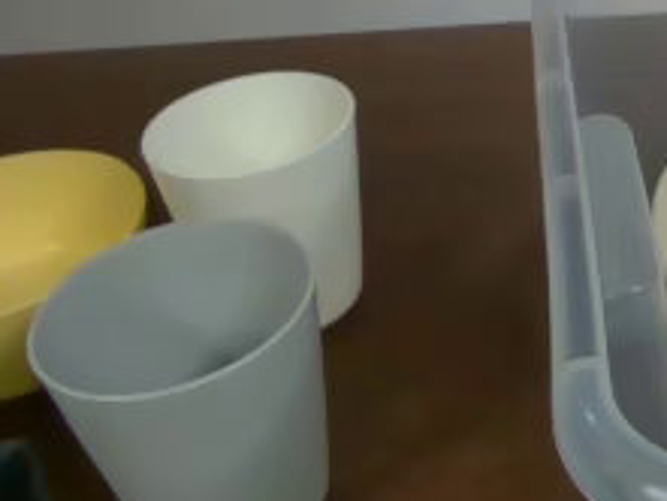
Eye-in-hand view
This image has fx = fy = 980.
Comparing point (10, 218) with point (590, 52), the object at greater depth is point (10, 218).
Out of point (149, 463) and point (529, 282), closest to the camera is point (149, 463).
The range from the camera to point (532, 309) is 37.9 centimeters.
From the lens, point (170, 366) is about 32.1 centimeters away.
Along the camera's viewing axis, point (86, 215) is 45.3 centimeters out.
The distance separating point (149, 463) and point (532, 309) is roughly 16.4 centimeters.
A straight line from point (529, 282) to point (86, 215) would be 19.5 centimeters long.
